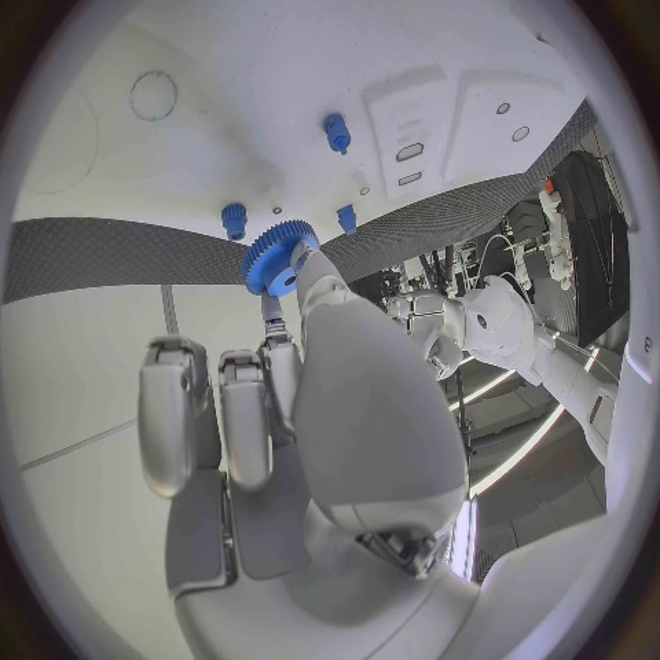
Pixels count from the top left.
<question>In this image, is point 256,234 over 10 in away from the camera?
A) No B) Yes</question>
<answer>A) No</answer>
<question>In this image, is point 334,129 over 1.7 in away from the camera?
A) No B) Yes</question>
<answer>B) Yes</answer>
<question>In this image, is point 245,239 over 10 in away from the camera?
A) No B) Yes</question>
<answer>A) No</answer>
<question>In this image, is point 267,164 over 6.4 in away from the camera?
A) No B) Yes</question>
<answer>A) No</answer>
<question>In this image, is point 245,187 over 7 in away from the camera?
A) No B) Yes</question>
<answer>A) No</answer>
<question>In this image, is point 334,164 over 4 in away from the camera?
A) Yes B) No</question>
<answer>A) Yes</answer>
